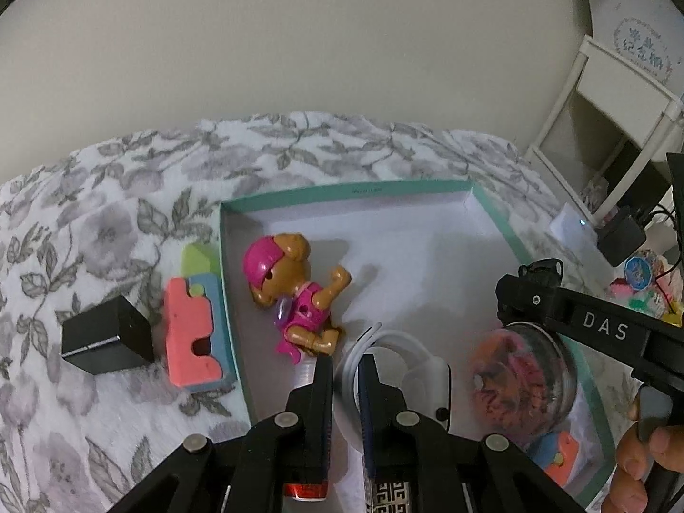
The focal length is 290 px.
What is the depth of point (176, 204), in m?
0.215
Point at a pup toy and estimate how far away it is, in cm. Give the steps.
Pixel: (275, 265)
Edge pixels: (279, 234), (331, 354)
Apparent size = sqrt((331 - 279)^2 + (354 - 234)^2) = 131 px
Physical size: about 7.3 cm
Depth = focal length * physical size / apparent size = 290 * 7.3 / 131 = 16.2 cm
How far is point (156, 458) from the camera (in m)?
0.123
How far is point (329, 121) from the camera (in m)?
0.323
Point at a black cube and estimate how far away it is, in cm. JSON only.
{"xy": [108, 338], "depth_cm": 11.7}
